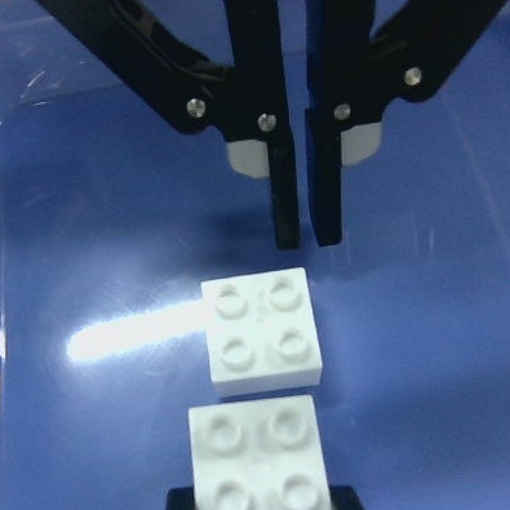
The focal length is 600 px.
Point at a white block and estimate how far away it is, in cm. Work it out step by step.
Position in the image: (261, 486)
Edges: (193, 477), (323, 461)
Apparent size = sqrt((323 - 193)**2 + (477 - 461)**2) = 131 px
Real size ~ 3.1 cm
Depth = focal length * real size / apparent size = 600 * 3.1 / 131 = 14.2 cm
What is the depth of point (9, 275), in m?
0.208
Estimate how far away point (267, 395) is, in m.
0.183
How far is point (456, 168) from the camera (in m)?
0.207
